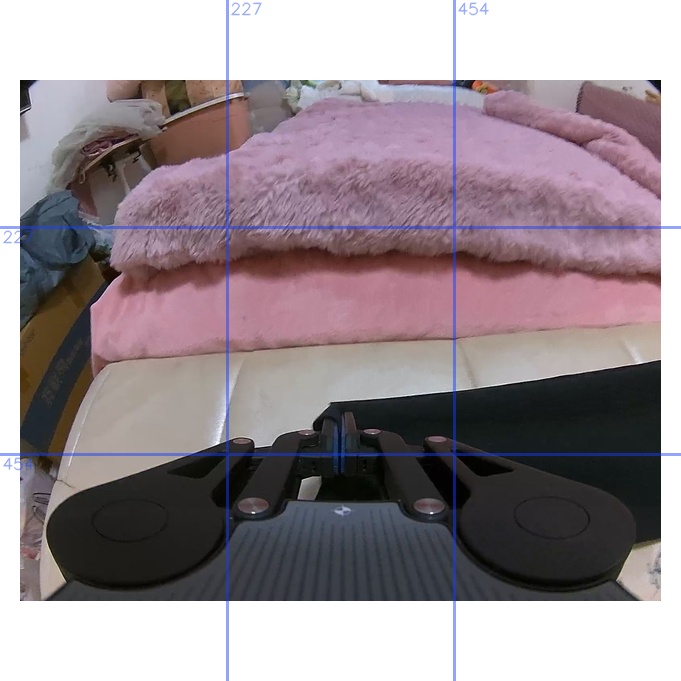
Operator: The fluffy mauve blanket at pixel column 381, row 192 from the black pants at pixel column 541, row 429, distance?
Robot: ~22.7 centimeters
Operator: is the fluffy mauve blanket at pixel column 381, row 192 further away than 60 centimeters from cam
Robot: No
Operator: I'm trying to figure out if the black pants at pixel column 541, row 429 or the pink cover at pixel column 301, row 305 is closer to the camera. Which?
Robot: The black pants
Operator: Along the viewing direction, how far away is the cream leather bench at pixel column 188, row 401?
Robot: ~23.4 centimeters
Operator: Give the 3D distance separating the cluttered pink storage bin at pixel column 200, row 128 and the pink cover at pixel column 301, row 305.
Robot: ~149.0 centimeters
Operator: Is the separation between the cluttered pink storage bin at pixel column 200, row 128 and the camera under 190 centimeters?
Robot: Yes
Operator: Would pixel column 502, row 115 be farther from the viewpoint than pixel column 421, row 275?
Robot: Yes
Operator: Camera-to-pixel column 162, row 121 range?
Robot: ~82.9 centimeters
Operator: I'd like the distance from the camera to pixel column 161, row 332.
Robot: ~28.3 centimeters
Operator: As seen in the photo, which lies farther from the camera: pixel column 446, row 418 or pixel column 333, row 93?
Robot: Pixel column 333, row 93
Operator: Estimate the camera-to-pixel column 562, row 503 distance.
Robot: ~4.9 centimeters
